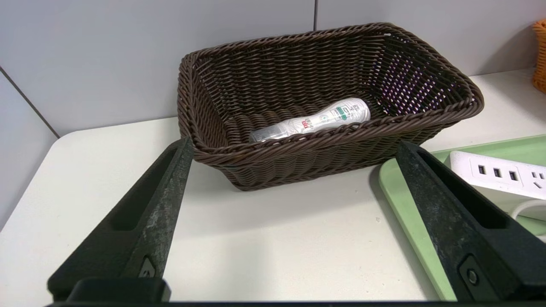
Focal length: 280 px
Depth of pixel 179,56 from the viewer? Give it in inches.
Approx. 14.4 inches
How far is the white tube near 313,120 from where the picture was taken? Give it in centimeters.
Approx. 32.7 centimeters
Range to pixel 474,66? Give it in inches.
Approx. 18.0 inches
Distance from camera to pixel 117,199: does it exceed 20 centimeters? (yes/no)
Yes
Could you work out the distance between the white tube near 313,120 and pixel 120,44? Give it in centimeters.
Approx. 25.9 centimeters
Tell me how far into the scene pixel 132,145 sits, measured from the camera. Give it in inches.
Approx. 15.5 inches
